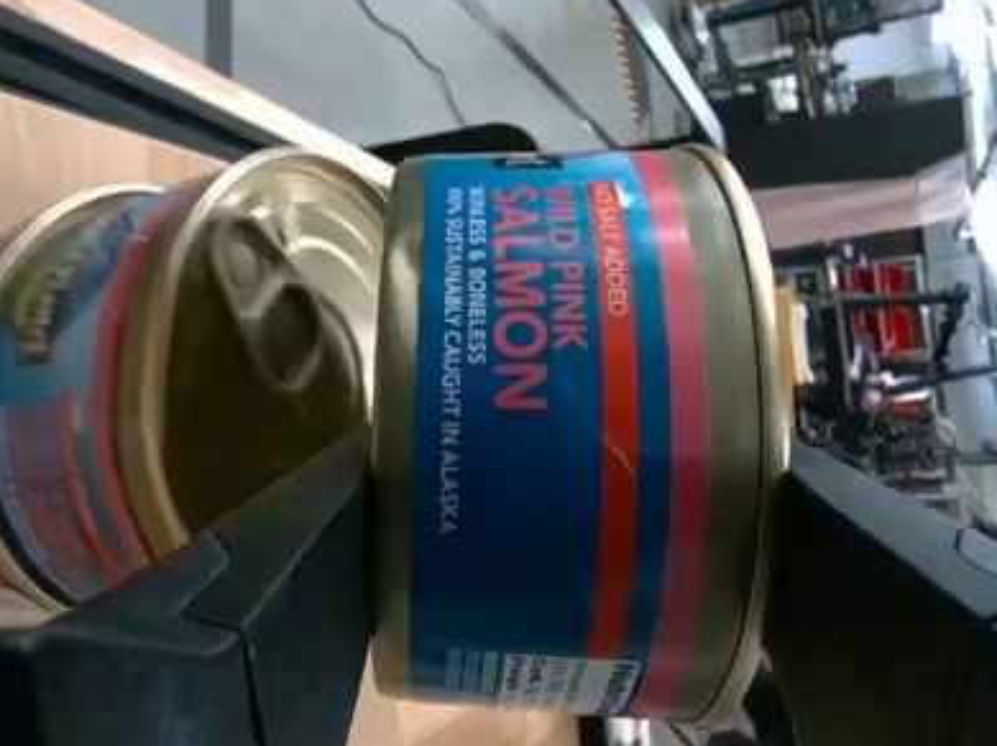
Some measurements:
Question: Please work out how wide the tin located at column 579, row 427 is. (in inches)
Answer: 1.8 in

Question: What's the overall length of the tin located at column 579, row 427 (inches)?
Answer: 2.7 in

